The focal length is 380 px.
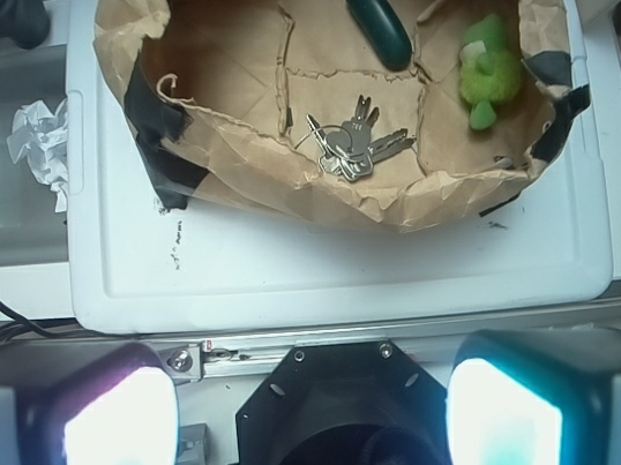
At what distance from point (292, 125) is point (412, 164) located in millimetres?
95

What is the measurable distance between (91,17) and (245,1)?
0.13 m

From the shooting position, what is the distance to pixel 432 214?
173 mm

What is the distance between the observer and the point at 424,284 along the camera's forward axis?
28.2cm

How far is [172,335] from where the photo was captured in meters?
0.28

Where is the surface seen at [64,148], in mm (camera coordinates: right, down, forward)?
(-202, -69, 298)

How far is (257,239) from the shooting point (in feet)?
0.93

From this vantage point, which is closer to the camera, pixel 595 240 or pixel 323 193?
pixel 323 193

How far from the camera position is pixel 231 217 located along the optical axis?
0.928 feet

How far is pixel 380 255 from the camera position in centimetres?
28.3

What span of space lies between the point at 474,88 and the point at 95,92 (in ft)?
0.94

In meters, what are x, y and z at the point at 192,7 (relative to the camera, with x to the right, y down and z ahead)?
(-0.092, -0.177, 0.287)

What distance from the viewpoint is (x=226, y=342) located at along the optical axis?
27.7 cm

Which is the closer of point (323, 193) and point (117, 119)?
point (323, 193)

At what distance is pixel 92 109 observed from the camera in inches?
11.24

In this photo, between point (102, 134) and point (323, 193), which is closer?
point (323, 193)

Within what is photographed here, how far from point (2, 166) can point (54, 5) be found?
5.76 inches

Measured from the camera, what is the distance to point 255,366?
10.88 inches

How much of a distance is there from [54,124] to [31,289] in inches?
5.36

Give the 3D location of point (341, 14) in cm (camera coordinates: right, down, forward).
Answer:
(2.4, -17.2, 29.4)

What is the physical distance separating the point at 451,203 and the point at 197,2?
0.25 m
